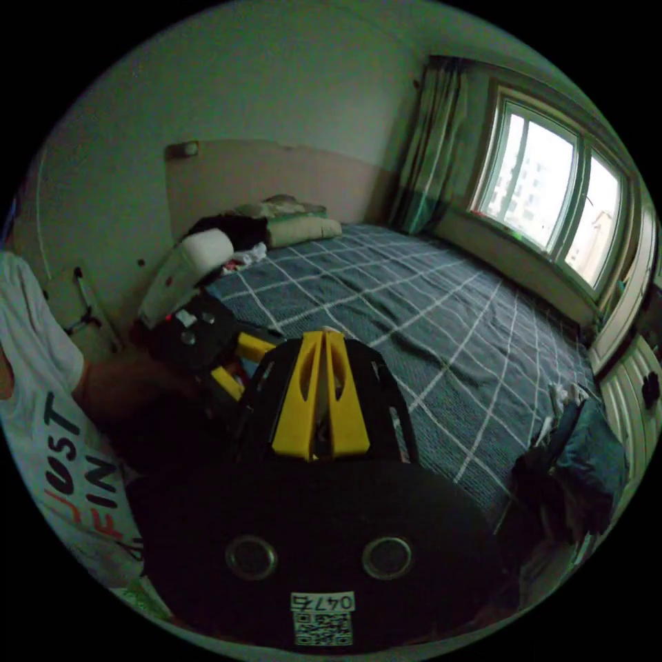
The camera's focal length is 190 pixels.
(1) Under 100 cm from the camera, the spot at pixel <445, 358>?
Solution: Yes.
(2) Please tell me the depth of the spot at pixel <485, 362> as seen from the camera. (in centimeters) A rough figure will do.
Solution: About 59 cm.
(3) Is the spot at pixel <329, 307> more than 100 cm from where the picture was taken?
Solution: No.
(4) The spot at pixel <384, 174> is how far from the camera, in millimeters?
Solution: About 1506 mm.
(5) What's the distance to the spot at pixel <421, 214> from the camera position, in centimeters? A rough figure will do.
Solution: About 161 cm.
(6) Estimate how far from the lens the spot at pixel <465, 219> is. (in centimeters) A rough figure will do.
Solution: About 148 cm.
